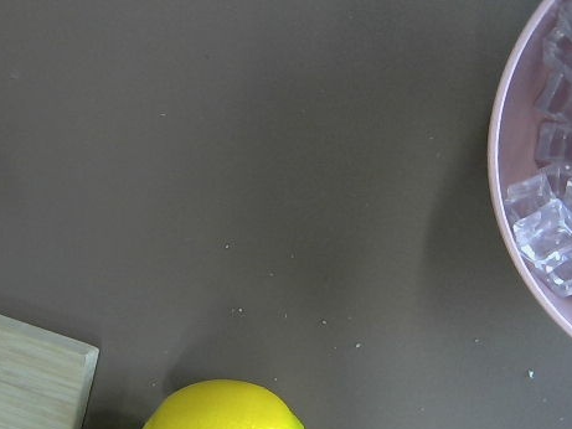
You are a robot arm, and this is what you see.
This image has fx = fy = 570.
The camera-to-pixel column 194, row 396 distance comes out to 12.5 inches.
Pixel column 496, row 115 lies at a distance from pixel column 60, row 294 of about 11.1 inches.
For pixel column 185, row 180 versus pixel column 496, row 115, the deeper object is pixel column 185, row 180.
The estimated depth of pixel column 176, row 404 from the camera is 12.4 inches.
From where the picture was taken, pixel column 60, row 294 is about 14.5 inches away.
